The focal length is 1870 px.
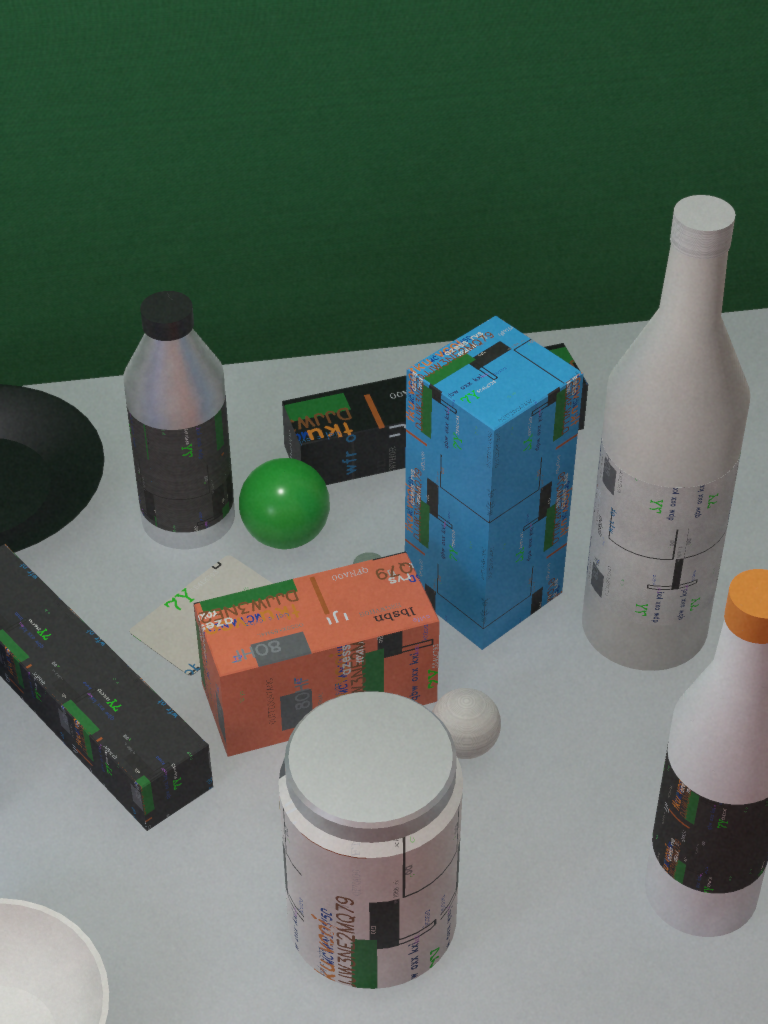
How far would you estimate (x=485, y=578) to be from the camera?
3.511 feet

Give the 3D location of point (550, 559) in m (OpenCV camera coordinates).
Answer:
(0.099, 0.028, 1.112)

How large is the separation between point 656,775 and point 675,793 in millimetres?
136

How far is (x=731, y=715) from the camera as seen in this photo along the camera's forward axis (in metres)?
0.865

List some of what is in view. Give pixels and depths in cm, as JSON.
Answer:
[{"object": "bottle", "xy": [717, 780], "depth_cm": 88.4}]

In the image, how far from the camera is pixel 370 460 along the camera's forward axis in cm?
121.1

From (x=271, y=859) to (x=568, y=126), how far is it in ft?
1.999

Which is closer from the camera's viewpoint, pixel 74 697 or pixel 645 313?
pixel 74 697

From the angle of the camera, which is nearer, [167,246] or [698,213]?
[698,213]

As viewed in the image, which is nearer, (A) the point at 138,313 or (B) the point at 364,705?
(B) the point at 364,705

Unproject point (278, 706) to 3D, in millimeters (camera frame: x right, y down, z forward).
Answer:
(-59, 108, 1041)

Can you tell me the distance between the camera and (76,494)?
1188mm

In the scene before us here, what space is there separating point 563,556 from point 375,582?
0.131 m

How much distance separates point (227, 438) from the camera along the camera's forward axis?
1.143m

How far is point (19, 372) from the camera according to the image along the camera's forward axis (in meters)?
1.427

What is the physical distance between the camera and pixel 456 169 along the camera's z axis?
1.361m

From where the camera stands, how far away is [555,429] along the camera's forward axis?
1.034 m

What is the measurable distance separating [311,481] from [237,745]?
180mm
